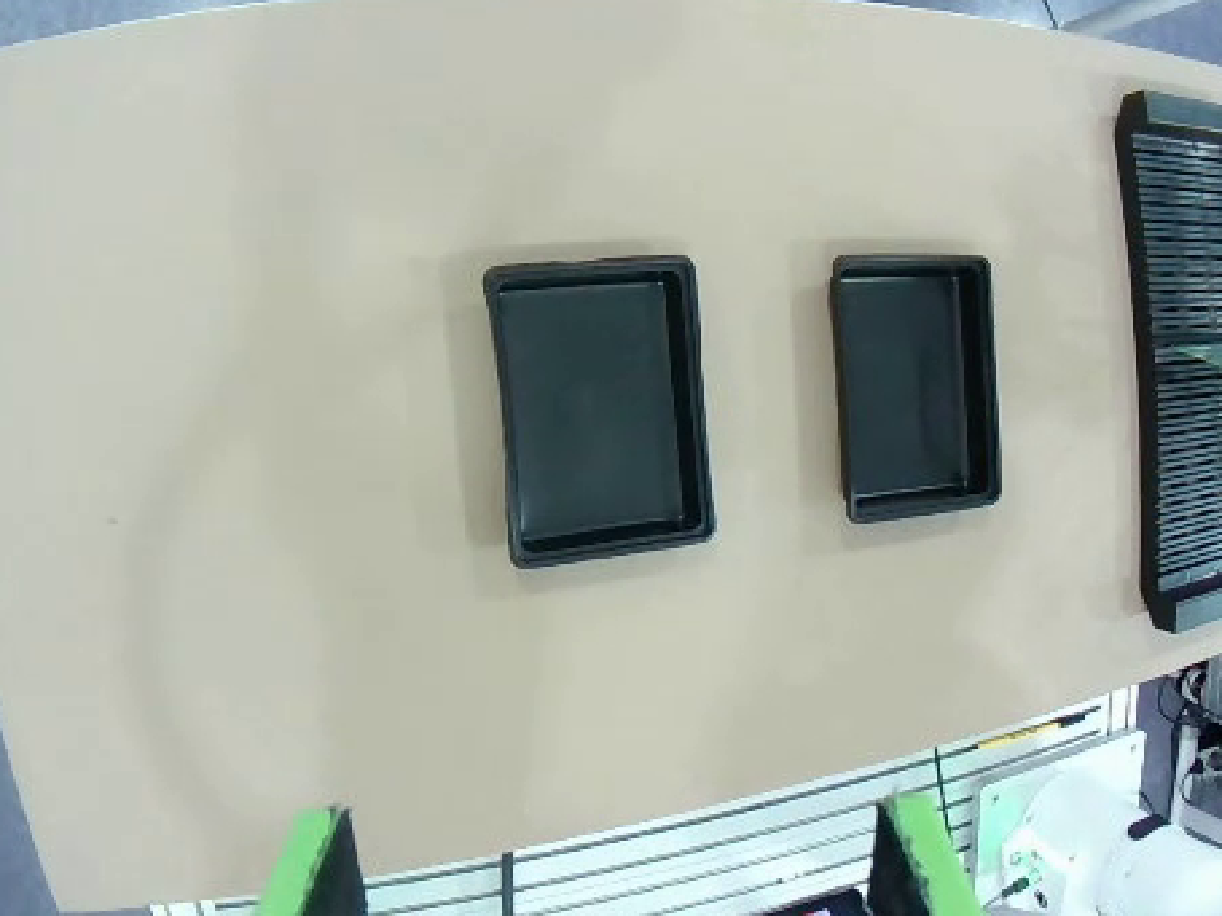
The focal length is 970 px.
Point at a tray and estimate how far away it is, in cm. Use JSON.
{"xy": [594, 337], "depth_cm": 63.0}
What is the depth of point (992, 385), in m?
0.70
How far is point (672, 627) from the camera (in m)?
0.68
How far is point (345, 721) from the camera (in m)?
0.62
